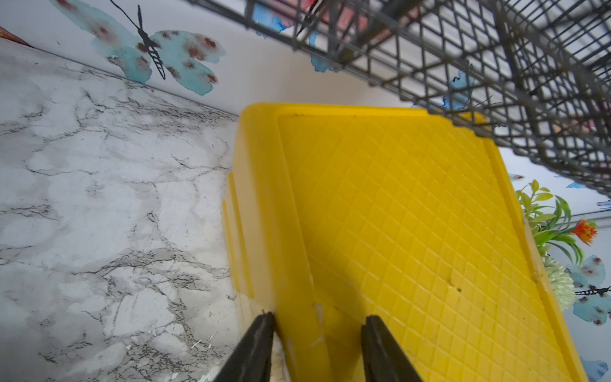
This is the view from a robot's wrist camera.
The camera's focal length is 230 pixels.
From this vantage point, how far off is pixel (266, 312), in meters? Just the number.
0.094
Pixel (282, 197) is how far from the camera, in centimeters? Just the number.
8.6
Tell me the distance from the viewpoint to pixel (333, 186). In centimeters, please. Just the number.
10.1
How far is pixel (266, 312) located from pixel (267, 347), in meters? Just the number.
0.014
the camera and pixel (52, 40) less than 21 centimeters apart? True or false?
False.
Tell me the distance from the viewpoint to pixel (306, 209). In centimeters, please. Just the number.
9.3
